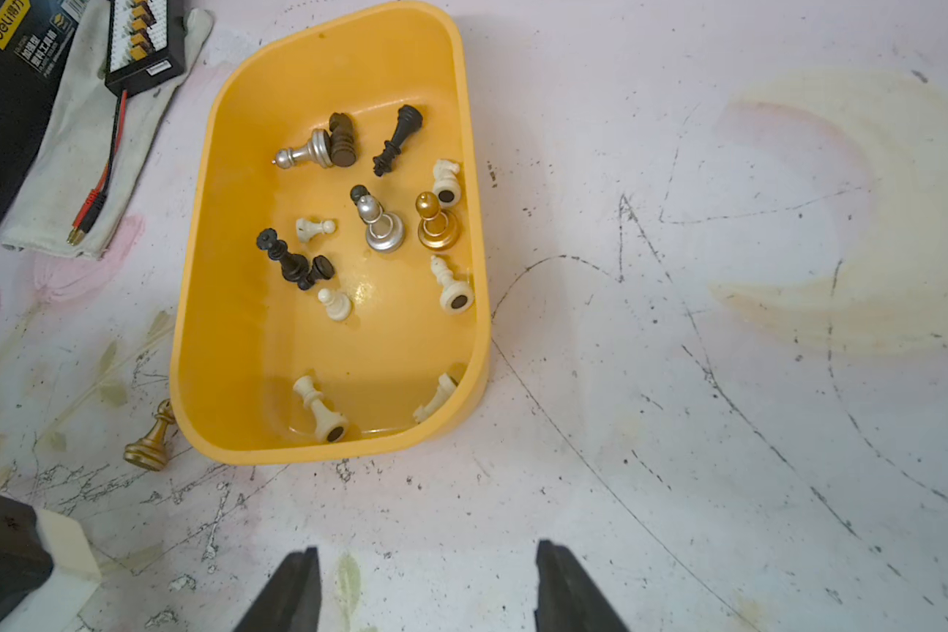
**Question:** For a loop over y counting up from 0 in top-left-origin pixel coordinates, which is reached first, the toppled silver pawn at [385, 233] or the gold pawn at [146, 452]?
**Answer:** the toppled silver pawn

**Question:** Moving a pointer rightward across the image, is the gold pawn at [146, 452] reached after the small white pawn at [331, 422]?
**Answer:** no

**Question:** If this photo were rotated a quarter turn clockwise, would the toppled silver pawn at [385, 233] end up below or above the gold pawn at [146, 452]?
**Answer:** below

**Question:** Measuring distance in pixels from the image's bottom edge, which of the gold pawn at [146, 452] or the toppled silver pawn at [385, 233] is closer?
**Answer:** the gold pawn

